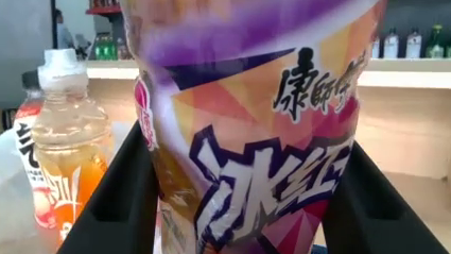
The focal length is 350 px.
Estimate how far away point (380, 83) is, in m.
0.43
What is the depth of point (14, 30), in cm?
71.1
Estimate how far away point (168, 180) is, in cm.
9.0
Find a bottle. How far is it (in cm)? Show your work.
Position in the image: (70, 130)
Endpoints: (38, 151), (110, 134)
Apparent span = sqrt((110 - 38)^2 + (151 - 134)^2) = 74 px
Real span ≈ 6.0 cm
Depth = focal length * real span / apparent span = 350 * 6.0 / 74 = 28.4 cm
